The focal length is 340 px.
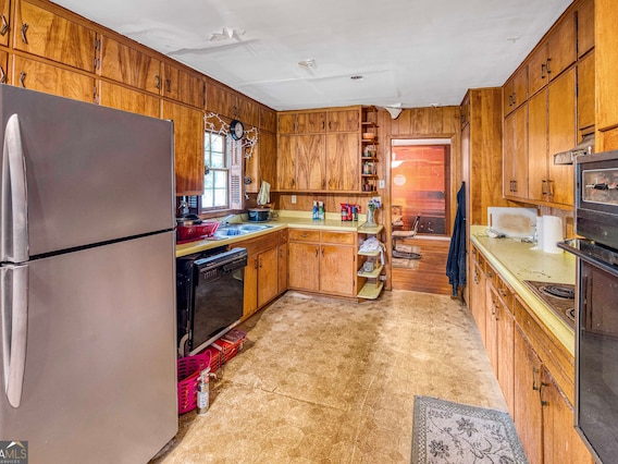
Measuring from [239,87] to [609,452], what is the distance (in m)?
3.89

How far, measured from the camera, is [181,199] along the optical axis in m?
3.37

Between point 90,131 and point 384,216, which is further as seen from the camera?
point 384,216

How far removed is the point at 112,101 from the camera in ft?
7.80

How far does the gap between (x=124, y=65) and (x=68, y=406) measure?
2.25 meters

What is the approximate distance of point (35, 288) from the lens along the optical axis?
1.15 metres

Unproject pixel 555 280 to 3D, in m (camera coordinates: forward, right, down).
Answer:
(1.87, 1.36, 0.27)

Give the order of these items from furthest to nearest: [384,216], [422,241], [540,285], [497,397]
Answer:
1. [422,241]
2. [384,216]
3. [497,397]
4. [540,285]

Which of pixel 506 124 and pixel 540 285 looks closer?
pixel 540 285

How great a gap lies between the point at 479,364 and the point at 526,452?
1090 mm

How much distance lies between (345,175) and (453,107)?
1.64m

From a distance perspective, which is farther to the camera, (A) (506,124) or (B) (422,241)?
(B) (422,241)

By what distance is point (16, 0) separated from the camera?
1.83m

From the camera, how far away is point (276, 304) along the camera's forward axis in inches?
162

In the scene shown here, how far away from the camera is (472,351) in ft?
9.76

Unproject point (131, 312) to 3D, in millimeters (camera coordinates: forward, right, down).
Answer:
(1542, -815, 367)

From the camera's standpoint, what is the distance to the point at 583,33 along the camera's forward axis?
182cm

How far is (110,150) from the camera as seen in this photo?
1405 millimetres

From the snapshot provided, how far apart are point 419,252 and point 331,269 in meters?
3.76

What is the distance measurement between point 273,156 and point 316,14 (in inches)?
110

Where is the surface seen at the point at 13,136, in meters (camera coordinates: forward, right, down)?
(1.05, -0.93, -0.30)

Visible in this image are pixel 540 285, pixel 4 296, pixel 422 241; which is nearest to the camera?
pixel 4 296

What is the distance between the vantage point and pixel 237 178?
4.33 m
